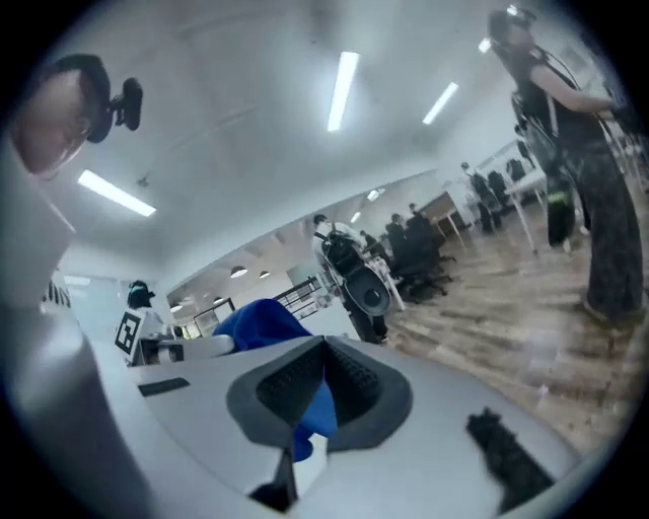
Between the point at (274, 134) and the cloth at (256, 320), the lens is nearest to the cloth at (256, 320).
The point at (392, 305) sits 220 cm from the camera.
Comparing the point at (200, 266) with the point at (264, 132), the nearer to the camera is the point at (264, 132).
